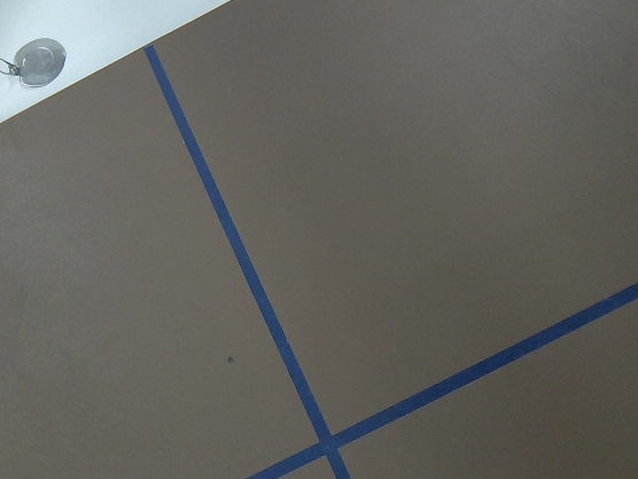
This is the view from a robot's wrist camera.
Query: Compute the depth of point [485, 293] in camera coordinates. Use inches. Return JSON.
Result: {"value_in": 16.4}
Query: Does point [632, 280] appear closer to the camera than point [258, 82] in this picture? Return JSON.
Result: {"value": true}
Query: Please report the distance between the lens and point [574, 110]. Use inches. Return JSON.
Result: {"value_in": 17.4}
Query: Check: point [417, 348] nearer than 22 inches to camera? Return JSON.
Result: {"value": true}
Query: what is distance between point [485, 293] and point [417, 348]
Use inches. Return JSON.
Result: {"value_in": 2.7}
